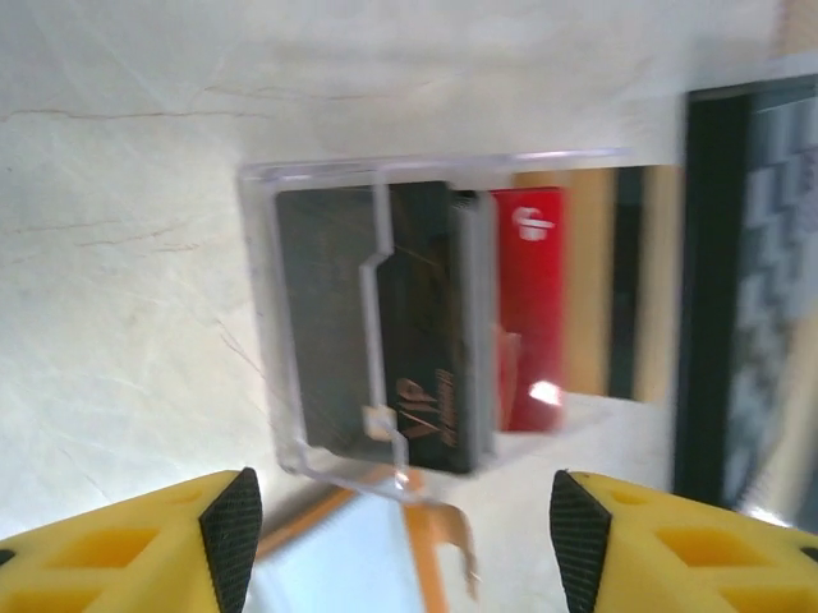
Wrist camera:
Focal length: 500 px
In the camera image, which side of the red card at x=527, y=308 is the gripper on: left or right?
(A) right
(B) left
-> (B) left
From the gripper's fingertips, is the black card at x=422, y=321 at most 1.1 inches away in a straight line?
(A) No
(B) Yes
-> (A) No
